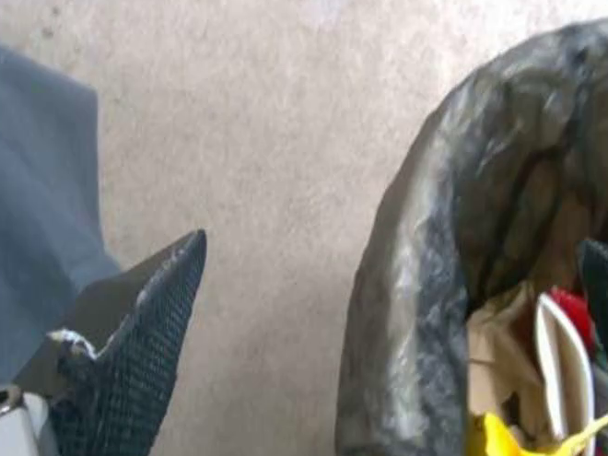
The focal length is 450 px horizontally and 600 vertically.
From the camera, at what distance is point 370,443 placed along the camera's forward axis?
134 mm

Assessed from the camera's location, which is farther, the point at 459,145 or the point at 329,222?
the point at 329,222

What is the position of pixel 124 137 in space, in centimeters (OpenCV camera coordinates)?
(-18.1, -6.8, 47.6)

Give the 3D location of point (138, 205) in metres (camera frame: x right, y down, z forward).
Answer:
(-0.158, -0.015, 0.449)

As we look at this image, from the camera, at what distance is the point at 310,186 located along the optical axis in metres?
0.463

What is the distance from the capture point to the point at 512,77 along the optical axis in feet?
0.601

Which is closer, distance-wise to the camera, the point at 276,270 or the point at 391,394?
the point at 391,394

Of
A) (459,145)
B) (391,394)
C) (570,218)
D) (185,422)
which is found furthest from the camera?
(185,422)

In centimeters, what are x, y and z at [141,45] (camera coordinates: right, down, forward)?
(-17.8, -15.0, 51.8)

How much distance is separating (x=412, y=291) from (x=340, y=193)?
1.027ft

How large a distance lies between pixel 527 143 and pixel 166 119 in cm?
37.7

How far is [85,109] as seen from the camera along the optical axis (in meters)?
0.283

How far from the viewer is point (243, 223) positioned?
445mm

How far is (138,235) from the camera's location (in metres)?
0.438

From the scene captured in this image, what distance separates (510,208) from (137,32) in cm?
44.0

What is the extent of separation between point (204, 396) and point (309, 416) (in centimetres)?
8.9

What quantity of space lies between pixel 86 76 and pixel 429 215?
1.487 feet

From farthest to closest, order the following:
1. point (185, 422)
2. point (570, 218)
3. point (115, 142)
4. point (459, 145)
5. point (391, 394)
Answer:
point (115, 142)
point (185, 422)
point (570, 218)
point (459, 145)
point (391, 394)

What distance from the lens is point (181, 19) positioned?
0.534m

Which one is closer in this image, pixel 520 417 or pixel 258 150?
pixel 520 417

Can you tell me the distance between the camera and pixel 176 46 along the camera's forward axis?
52.0 centimetres

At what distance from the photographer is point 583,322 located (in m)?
0.253

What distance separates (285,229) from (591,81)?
29.5 centimetres
